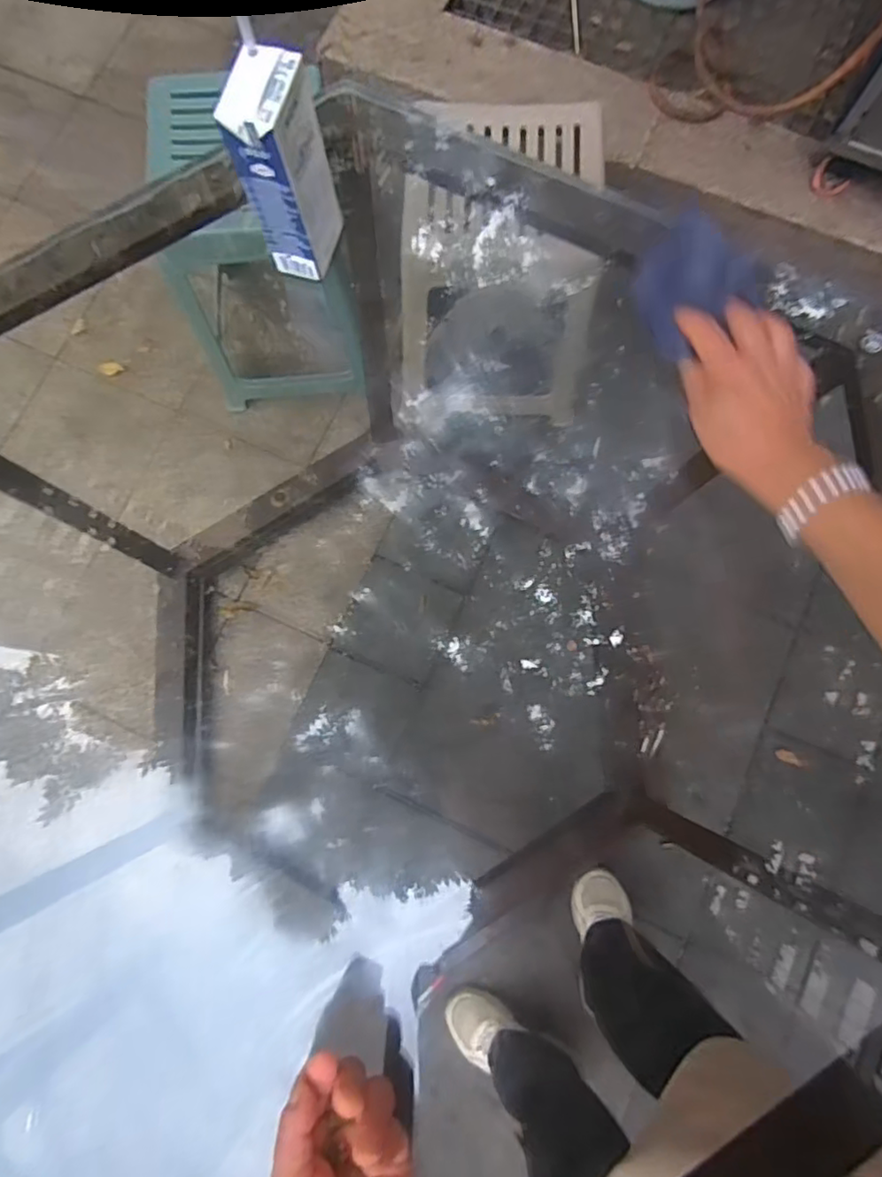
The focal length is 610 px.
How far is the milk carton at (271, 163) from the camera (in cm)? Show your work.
Edges: (256, 45), (313, 281)
Real size ≈ 16.9 cm
Size in the image = √((313 - 256)² + (281 - 45)²) = 243 px
Distance = focal length · real size / size in the image = 610 · 16.9 / 243 = 42.4 cm
